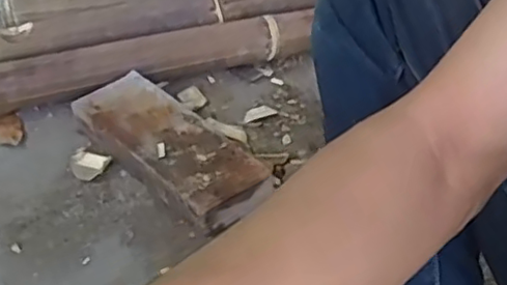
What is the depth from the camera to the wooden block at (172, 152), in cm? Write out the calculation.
Edges: (101, 87), (249, 211)
Actual size across the line of sight ≈ 28.7 cm
Size in the image = sqrt((249 - 101)^2 + (211 - 87)^2) = 193 px
Focal length ≈ 640 px
Distance from the camera = focal length * actual size / size in the image = 640 * 28.7 / 193 = 95.2 cm
